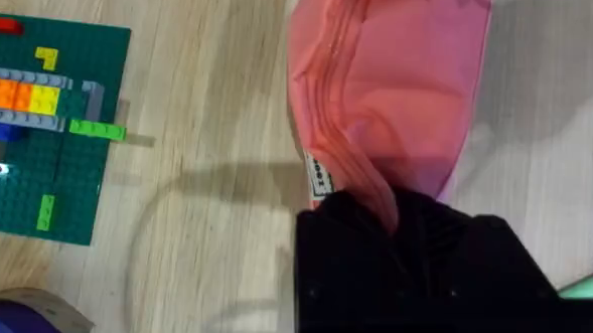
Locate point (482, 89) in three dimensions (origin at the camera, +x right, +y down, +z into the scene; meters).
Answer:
(0.129, -0.054, 0.258)

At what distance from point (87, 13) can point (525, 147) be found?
0.332m

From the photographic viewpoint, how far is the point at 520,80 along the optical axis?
0.847ft

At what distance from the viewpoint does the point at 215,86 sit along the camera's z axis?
0.265 meters

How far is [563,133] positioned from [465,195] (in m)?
0.079

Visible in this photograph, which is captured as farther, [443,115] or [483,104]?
[483,104]

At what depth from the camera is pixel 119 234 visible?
0.842 ft

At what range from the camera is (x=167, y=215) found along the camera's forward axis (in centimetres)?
25.7

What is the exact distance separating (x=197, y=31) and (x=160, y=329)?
0.214m

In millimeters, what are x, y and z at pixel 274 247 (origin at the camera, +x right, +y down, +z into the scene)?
(-15, 56, 252)

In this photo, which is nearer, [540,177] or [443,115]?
[443,115]

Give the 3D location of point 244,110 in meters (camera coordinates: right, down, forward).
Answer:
(-0.038, -0.040, 0.263)

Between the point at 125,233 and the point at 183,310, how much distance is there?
68mm

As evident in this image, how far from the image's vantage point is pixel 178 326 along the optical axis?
0.249m

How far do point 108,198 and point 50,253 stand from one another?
0.183ft

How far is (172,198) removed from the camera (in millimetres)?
258

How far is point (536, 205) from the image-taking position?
24.9 centimetres

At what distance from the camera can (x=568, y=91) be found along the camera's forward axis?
257 millimetres

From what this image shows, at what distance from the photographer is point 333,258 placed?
111 millimetres

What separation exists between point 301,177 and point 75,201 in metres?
0.162

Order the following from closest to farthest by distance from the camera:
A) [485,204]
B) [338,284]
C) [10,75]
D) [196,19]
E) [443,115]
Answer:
[338,284] → [443,115] → [10,75] → [485,204] → [196,19]

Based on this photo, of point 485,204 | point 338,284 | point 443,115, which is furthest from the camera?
point 485,204

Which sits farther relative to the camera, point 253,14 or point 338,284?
point 253,14
